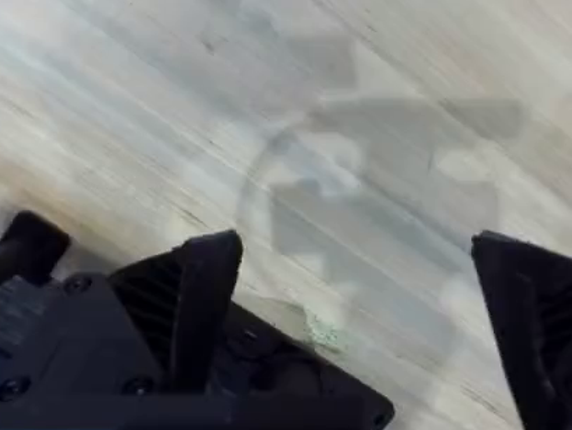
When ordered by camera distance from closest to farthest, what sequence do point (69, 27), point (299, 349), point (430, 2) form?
point (430, 2) < point (69, 27) < point (299, 349)

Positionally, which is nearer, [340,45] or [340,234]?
[340,45]

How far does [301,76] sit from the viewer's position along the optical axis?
412 mm

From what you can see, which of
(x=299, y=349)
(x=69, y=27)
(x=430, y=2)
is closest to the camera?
(x=430, y=2)

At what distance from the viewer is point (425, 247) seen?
0.437 meters

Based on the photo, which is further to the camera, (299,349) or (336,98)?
(299,349)

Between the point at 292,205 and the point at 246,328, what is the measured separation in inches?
4.60

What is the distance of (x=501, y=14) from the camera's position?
388 mm

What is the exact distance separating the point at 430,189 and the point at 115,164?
0.261 metres

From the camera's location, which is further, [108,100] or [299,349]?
[299,349]

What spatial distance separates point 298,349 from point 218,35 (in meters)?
0.272

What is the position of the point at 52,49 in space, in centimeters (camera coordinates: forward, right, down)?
(42.1, -17.9, -12.8)

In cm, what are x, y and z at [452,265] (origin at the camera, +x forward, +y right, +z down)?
(43.9, 14.7, 4.5)

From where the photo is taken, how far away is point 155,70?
41.9 cm

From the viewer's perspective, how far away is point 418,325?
455mm

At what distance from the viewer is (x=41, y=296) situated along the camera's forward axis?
0.468 metres

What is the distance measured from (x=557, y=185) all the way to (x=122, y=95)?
36.9 cm

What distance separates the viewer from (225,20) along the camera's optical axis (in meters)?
0.406

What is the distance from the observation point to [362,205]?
0.432 m

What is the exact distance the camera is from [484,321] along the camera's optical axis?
44.9cm

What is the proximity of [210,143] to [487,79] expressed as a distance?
233 mm

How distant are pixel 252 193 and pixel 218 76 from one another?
9.8 cm

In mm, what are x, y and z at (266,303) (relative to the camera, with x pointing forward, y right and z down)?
(460, -16, 78)
